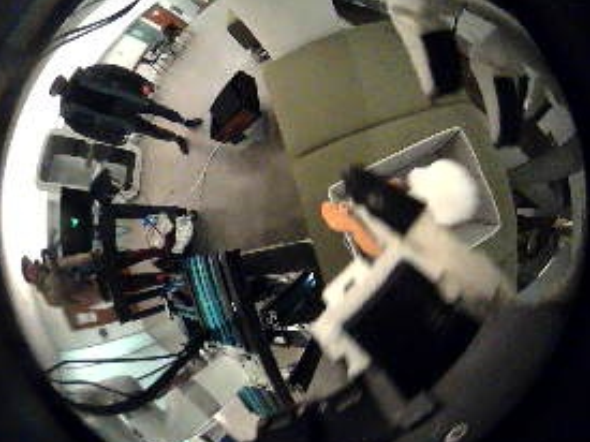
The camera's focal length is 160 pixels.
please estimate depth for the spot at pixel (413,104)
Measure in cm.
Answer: 37.3
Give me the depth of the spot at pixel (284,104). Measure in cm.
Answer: 56.8
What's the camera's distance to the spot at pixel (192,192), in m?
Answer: 1.502
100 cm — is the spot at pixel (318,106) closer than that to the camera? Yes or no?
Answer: yes
